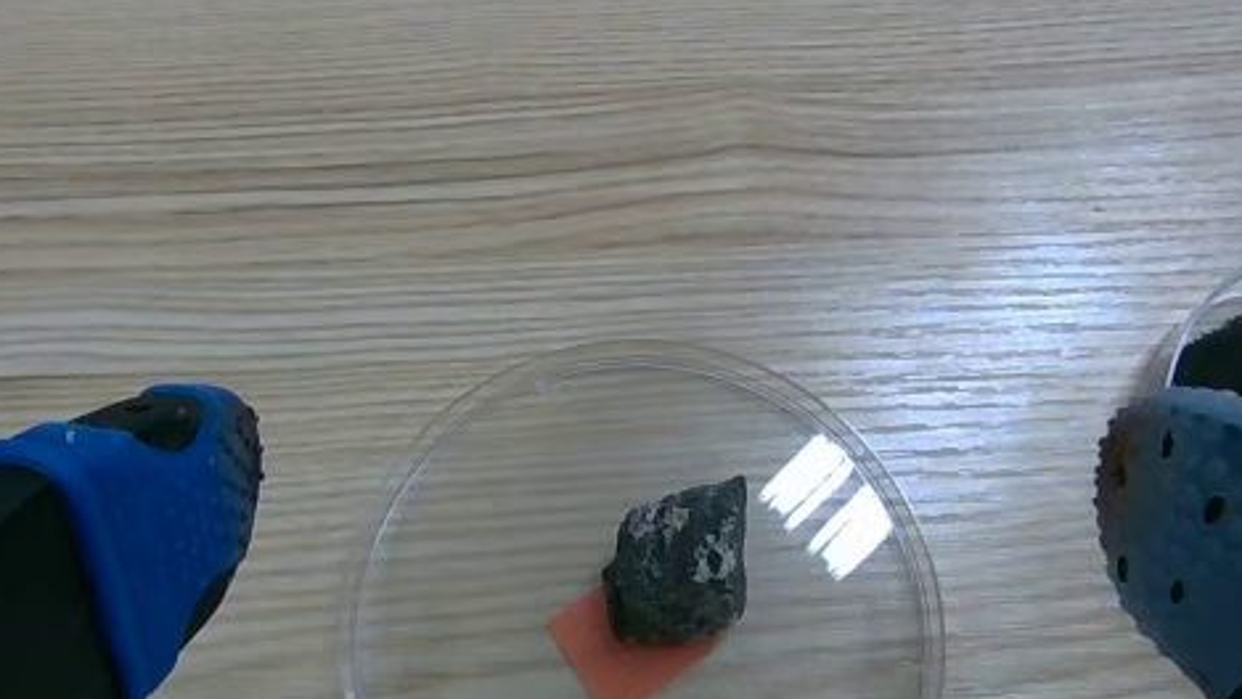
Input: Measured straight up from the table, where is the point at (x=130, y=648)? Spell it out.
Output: Eight centimetres.
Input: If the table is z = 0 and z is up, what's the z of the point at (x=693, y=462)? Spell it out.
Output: Zero centimetres.
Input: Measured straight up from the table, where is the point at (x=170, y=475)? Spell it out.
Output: Eight centimetres.
